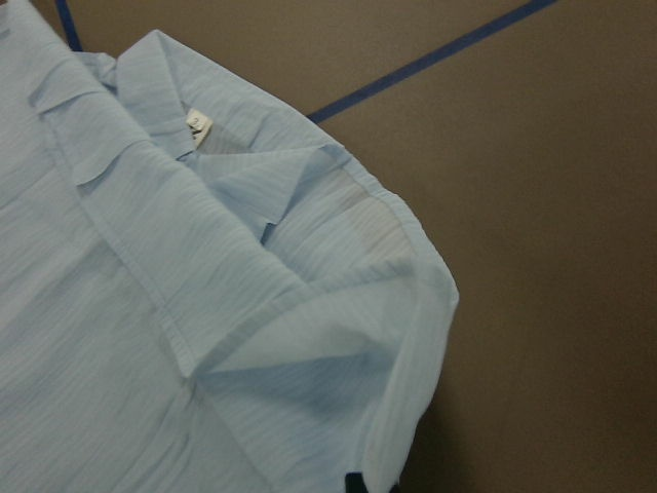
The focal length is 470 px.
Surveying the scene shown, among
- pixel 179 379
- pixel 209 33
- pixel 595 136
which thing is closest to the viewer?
pixel 179 379

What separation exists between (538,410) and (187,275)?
0.21 metres

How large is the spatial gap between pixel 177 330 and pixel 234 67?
0.672 ft

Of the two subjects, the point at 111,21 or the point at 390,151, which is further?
the point at 111,21

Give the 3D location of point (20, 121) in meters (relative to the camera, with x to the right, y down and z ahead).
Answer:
(-0.235, -0.094, 0.359)

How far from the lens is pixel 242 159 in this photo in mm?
316

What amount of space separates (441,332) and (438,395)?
0.283ft

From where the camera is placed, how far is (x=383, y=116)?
0.33 metres

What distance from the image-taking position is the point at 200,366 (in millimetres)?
266

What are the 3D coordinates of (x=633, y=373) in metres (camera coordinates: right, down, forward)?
(0.161, 0.068, 0.251)

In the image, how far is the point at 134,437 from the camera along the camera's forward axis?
0.885 ft

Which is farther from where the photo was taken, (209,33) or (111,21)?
(111,21)

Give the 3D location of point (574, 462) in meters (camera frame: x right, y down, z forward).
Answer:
(0.125, 0.112, 0.243)

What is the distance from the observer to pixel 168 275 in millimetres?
286

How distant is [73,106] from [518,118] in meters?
0.31

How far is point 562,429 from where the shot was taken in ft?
0.81

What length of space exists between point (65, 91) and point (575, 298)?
370 mm

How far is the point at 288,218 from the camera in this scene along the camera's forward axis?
0.982 feet

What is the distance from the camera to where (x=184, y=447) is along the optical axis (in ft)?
0.86

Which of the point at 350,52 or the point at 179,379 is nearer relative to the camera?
the point at 179,379

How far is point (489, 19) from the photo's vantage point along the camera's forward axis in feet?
1.10

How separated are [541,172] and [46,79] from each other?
1.179ft

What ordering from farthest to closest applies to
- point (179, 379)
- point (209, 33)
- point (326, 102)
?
point (209, 33), point (326, 102), point (179, 379)
